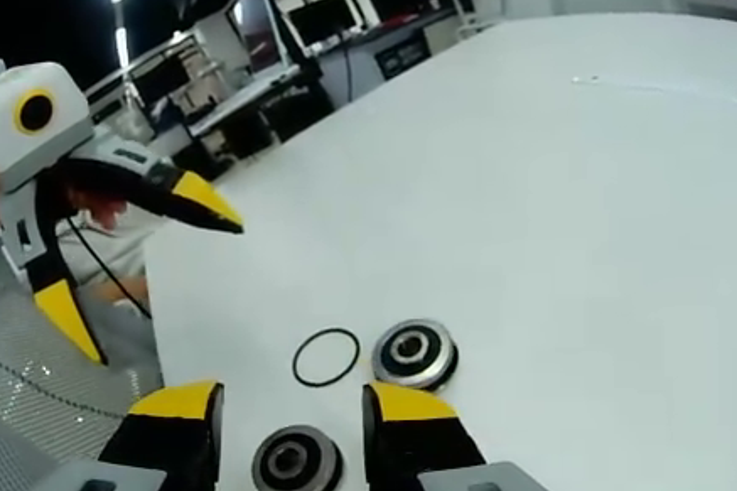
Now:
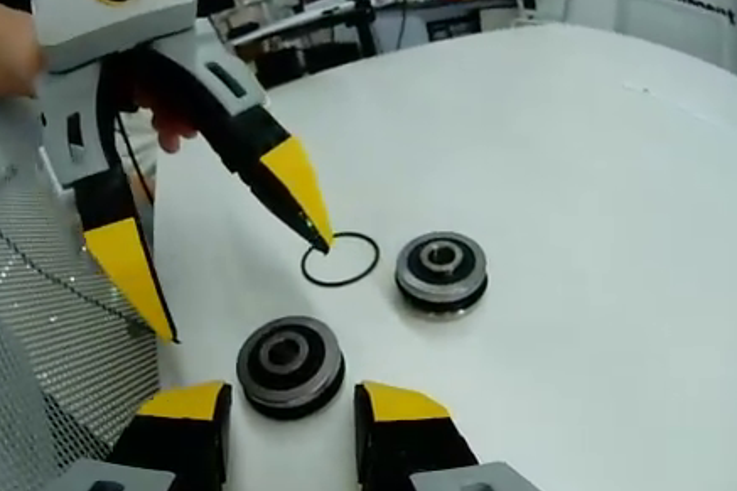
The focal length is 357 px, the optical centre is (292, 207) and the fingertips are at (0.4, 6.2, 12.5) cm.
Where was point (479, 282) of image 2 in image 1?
[450, 356]
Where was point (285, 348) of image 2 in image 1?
[288, 455]
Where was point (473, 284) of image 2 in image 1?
[444, 361]
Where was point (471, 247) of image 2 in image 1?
[435, 329]
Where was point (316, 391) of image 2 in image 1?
[320, 486]
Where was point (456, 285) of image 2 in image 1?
[428, 370]
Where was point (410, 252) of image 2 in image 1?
[382, 348]
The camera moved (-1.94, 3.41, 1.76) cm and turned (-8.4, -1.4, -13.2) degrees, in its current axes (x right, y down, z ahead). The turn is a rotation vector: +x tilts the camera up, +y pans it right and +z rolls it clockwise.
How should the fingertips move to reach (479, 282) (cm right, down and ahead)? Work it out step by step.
Match in image 1: (450, 356)
Lens distortion: too large to triangulate
Estimated depth ≈ 13.4 cm
Right of the camera ≈ 7.9 cm
Down from the camera ≈ 3.2 cm
Offset = (right, down, depth) − fingertips = (7.9, 3.2, 13.4) − (0.4, 6.2, 12.5) = (7.5, -3.0, 0.9) cm
Between the fingers? no
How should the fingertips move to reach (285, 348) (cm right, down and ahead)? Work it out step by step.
Match in image 1: (288, 455)
Lens distortion: too large to triangulate
Estimated depth ≈ 13.2 cm
Right of the camera ≈ -0.3 cm
Down from the camera ≈ 5.5 cm
Offset = (right, down, depth) − fingertips = (-0.3, 5.5, 13.2) − (0.4, 6.2, 12.5) = (-0.7, -0.7, 0.7) cm
Between the fingers? maybe
